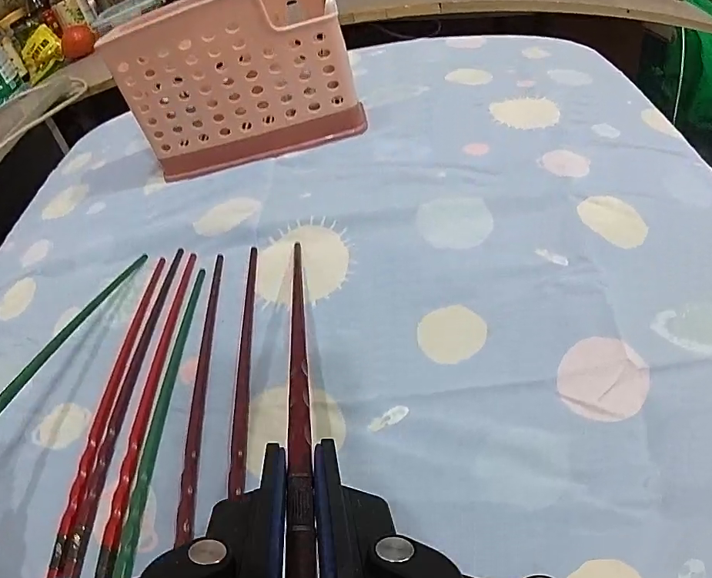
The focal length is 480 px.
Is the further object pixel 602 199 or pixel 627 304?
pixel 602 199

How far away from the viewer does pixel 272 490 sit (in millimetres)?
89

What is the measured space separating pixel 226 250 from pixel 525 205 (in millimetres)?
196

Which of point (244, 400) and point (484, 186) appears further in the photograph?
point (484, 186)

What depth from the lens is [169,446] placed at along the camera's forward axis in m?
0.22

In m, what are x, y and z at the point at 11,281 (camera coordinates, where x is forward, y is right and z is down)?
(0.355, -0.313, -0.016)

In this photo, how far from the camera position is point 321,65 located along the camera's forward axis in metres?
0.34

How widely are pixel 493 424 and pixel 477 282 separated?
0.08 metres

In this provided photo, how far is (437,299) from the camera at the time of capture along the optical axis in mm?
250

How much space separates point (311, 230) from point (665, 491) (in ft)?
0.82

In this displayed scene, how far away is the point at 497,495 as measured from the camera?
0.18 m

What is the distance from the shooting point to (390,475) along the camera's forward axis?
19.2 cm

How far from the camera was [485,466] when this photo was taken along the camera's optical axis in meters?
0.19

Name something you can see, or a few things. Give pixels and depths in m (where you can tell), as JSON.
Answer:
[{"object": "dark maroon chopstick", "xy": [299, 362]}, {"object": "holder", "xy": [234, 78], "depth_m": 0.333}]

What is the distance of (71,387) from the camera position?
0.26 meters

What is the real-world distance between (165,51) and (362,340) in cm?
26.2

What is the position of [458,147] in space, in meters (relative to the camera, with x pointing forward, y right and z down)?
(0.342, 0.078, -0.106)

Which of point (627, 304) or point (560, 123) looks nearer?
point (627, 304)
